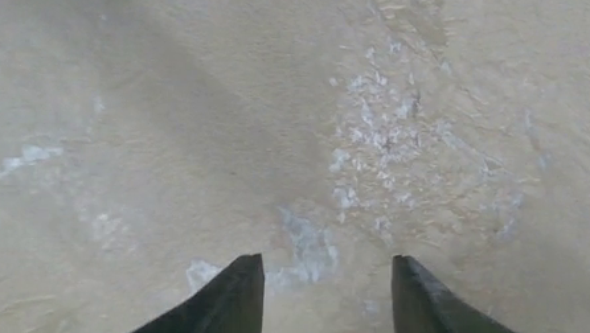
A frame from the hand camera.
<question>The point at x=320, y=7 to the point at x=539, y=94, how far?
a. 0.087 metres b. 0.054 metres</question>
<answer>a.</answer>
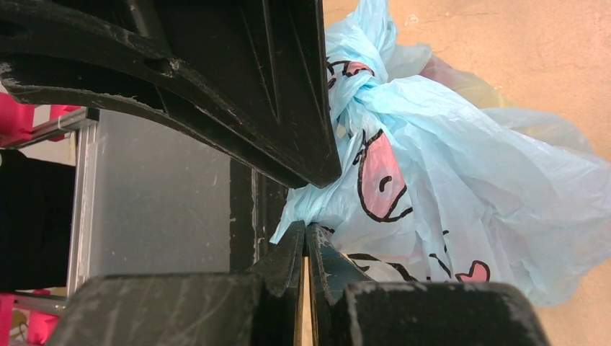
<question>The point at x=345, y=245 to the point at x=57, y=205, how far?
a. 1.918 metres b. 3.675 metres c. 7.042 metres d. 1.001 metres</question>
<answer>d.</answer>
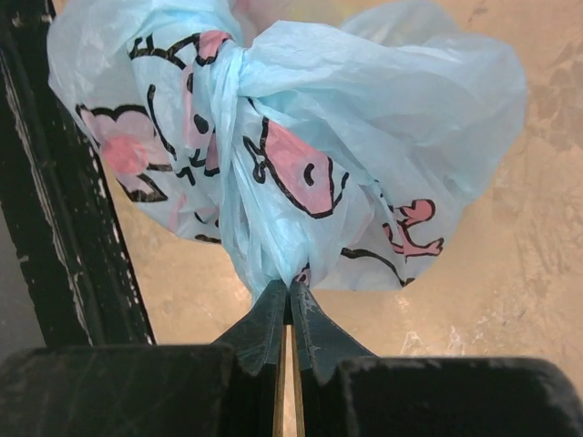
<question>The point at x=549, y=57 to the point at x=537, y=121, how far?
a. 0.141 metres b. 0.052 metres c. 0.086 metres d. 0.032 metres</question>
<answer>b.</answer>
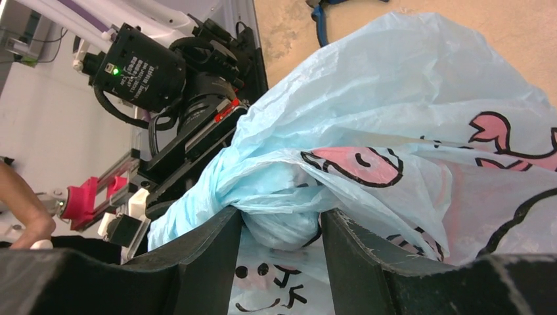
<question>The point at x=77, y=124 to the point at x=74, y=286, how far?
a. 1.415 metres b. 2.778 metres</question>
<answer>b.</answer>
